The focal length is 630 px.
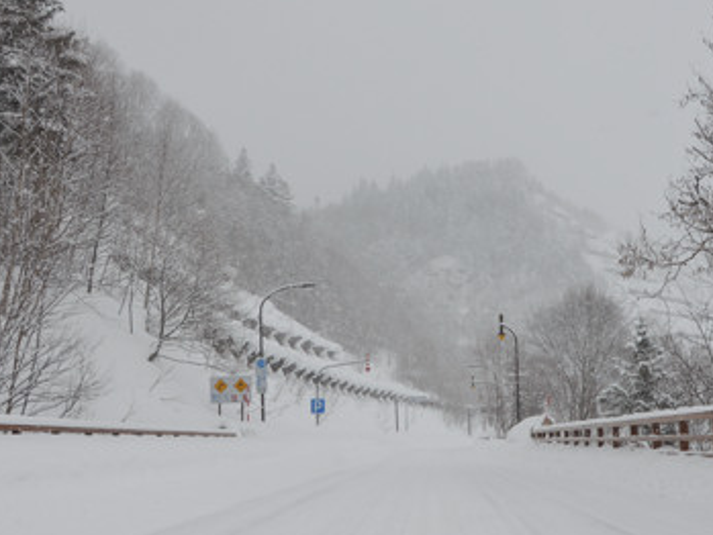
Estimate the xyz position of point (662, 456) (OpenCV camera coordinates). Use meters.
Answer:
(5.73, 3.57, 10.83)

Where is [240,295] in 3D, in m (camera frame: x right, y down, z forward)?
(-7.99, 2.34, 45.69)

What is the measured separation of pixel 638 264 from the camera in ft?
33.5

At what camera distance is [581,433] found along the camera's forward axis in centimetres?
2107

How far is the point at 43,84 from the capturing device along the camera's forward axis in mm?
27651

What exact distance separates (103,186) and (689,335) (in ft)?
74.0

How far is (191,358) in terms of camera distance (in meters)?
38.5

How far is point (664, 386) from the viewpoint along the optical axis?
3384 cm

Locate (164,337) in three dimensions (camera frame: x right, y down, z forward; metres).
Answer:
(-10.15, 4.12, 34.93)

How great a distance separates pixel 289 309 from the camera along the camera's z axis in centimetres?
7387

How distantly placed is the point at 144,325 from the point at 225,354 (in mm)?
6117

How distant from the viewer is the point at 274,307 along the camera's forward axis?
66.0 metres

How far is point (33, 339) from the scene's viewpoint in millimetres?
18113

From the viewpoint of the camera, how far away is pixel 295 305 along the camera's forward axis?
245 feet

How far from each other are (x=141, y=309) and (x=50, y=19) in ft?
52.0
